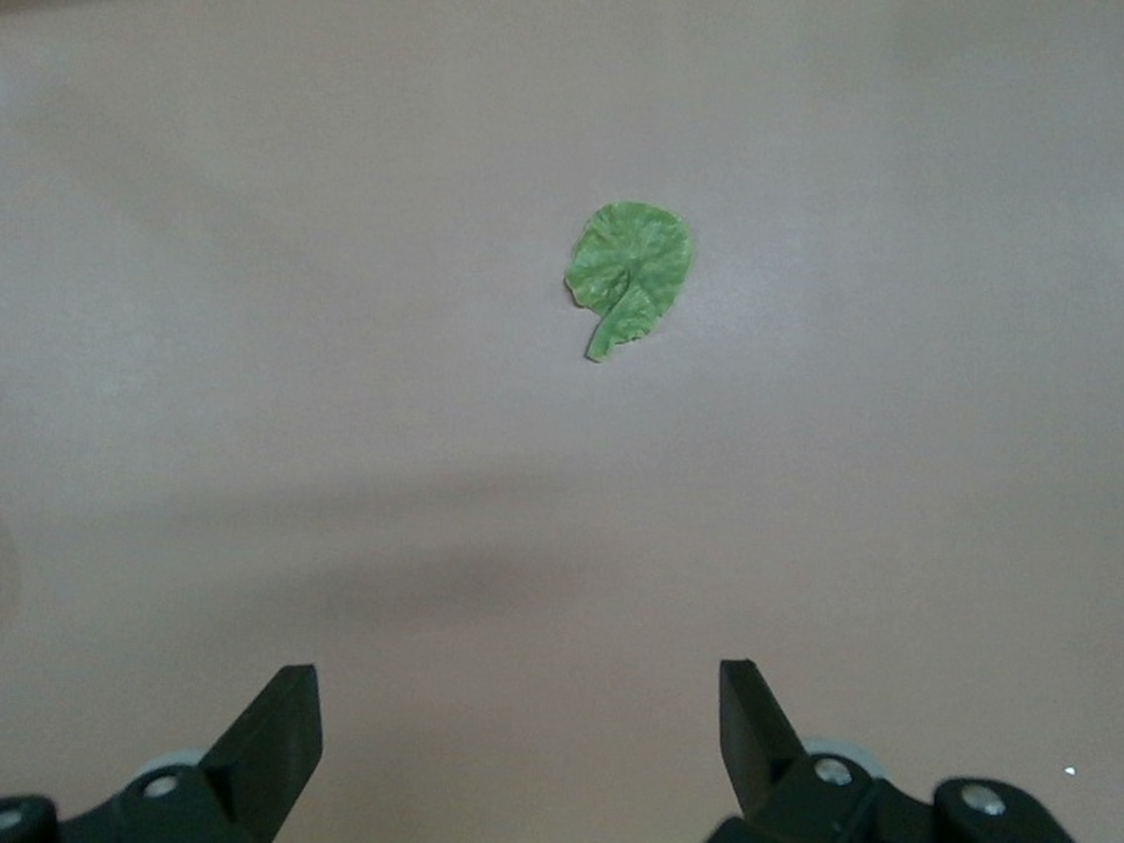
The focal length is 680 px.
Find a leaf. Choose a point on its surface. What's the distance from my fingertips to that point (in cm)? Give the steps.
Where the fingertips would meet: at (521, 671), depth ≈ 16.4 cm
Leaf: at (629, 262), depth ≈ 61.7 cm
Forward = object depth - fingertip depth = 61.7 - 16.4 = 45.3 cm
Right of the fingertips ≈ 6.8 cm
Down from the fingertips ≈ -20.6 cm
Total distance = sqrt(forward^2 + right^2 + down^2) = sqrt(45.3^2 + 6.8^2 + (-20.6)^2) = 50.2 cm
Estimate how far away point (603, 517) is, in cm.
63.4
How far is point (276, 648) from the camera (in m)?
0.644
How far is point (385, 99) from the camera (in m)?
0.606
